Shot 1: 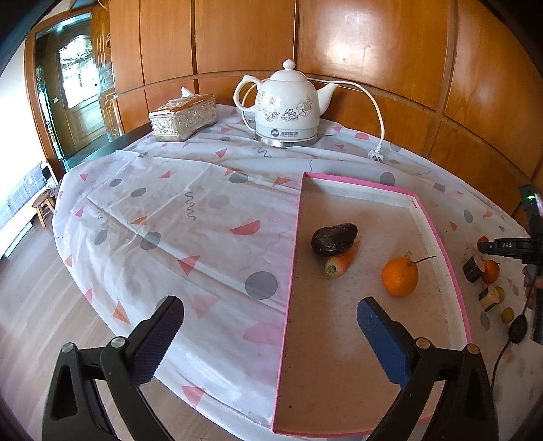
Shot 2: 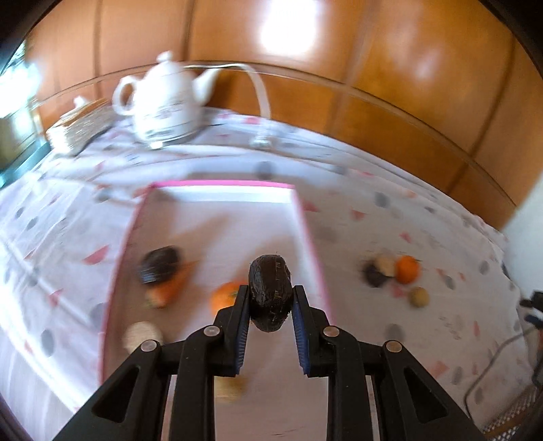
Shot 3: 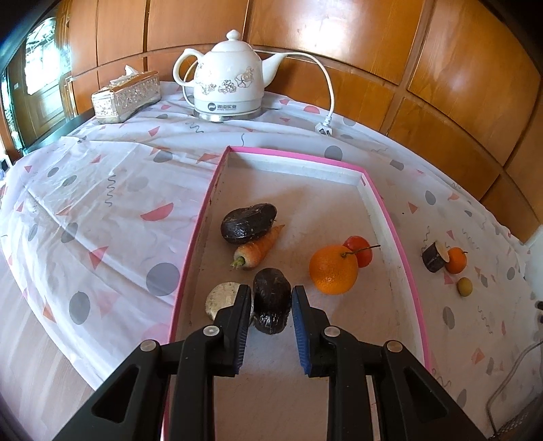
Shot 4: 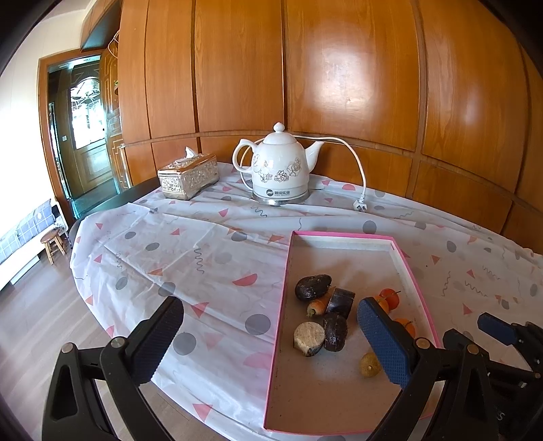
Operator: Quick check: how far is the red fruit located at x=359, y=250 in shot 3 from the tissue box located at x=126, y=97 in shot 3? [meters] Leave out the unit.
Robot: 0.562
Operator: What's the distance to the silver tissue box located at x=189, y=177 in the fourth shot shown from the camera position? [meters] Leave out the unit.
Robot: 0.548
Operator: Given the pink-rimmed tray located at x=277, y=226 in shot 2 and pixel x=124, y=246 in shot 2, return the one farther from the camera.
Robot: pink-rimmed tray located at x=277, y=226 in shot 2
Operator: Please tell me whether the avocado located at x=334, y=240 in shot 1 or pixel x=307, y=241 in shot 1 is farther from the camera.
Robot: pixel x=307, y=241 in shot 1
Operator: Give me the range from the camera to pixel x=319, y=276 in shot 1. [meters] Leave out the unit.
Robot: 0.201
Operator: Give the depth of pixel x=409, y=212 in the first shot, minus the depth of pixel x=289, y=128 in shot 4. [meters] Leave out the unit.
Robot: -0.290
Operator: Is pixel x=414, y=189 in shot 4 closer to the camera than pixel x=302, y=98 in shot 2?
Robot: No.
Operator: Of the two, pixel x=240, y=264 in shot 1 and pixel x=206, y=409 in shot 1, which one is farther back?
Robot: pixel x=240, y=264 in shot 1
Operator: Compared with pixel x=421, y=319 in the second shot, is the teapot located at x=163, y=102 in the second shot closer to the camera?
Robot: No.
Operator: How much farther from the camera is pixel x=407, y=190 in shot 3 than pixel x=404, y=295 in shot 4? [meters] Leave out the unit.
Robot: 0.061
